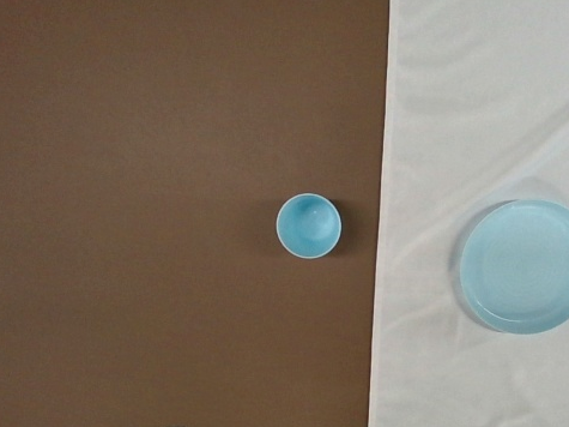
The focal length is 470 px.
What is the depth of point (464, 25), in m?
0.58
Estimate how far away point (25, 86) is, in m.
0.60
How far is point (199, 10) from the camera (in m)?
0.58
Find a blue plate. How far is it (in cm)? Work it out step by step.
Position in the image: (530, 257)
Edges: (527, 200), (527, 332)
Span in the image = 332 - 200 = 132 px
Real span: about 18.1 cm
Depth = focal length * real span / span in the image = 470 * 18.1 / 132 = 64.4 cm
